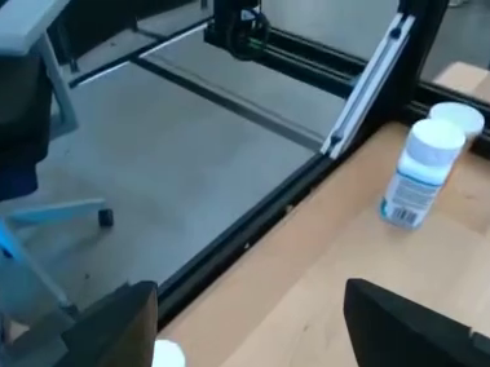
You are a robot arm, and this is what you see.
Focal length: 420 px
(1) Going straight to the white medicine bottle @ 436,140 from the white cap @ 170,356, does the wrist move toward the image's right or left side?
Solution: right
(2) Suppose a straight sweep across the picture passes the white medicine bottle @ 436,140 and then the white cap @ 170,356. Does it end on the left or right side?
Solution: left
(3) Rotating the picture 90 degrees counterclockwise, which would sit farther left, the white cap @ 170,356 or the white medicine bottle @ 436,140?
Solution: the white medicine bottle
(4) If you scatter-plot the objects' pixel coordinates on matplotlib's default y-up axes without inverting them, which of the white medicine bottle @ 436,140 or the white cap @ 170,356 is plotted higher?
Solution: the white cap
